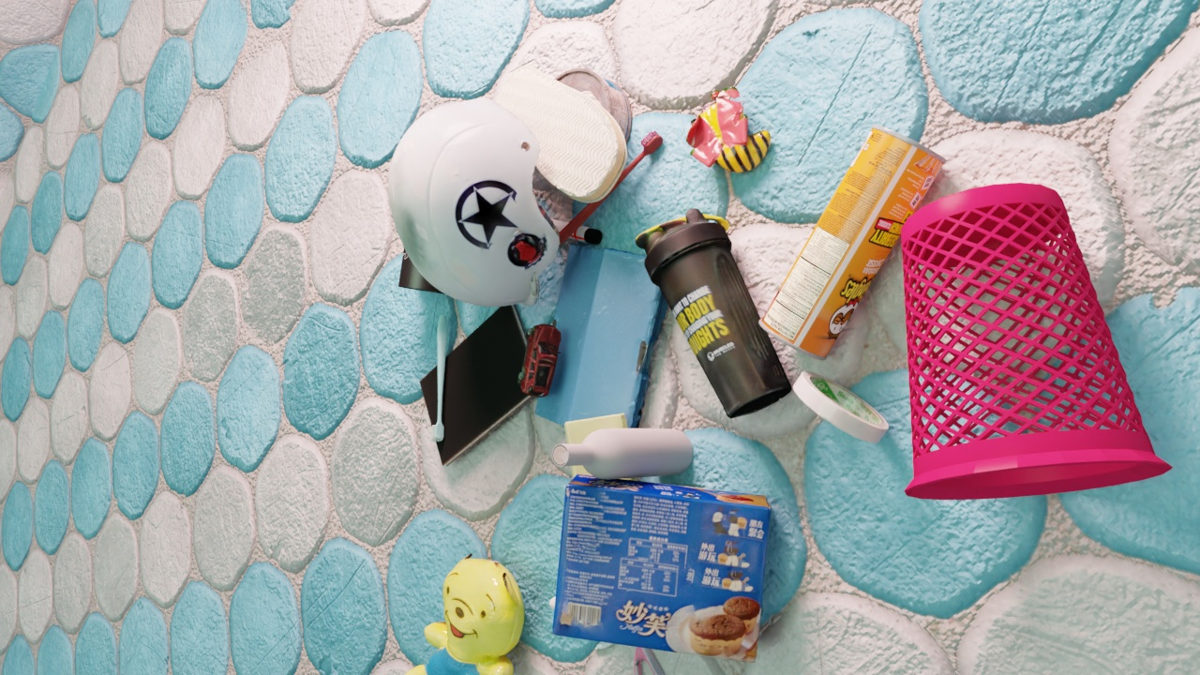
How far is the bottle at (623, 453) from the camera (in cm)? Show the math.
Edges: (552, 456), (693, 450)
Physical size parallel to the image plane ≈ 14.7 cm
Size in pixels = sqrt((693 - 552)^2 + (456 - 450)^2) = 141 px
Focal length ≈ 860 px
Distance from the camera = focal length * physical size / size in pixels = 860 * 14.7 / 141 = 89.7 cm
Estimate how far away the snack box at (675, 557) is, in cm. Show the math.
Edges: (558, 558), (763, 580)
Physical size parallel to the image plane ≈ 20.9 cm
Size in pixels = sqrt((763 - 558)^2 + (580 - 558)^2) = 206 px
Distance from the camera = focal length * physical size / size in pixels = 860 * 20.9 / 206 = 87.3 cm
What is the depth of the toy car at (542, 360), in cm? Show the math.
Edges: (546, 323), (534, 396)
Physical size parallel to the image plane ≈ 9.1 cm
Size in pixels = sqrt((546 - 534)^2 + (396 - 323)^2) = 74 px
Distance from the camera = focal length * physical size / size in pixels = 860 * 9.1 / 74 = 105.8 cm
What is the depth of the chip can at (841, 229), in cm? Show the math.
Edges: (911, 139), (790, 344)
Physical size parallel to the image plane ≈ 22.8 cm
Size in pixels = sqrt((911 - 790)^2 + (344 - 139)^2) = 238 px
Distance from the camera = focal length * physical size / size in pixels = 860 * 22.8 / 238 = 82.4 cm
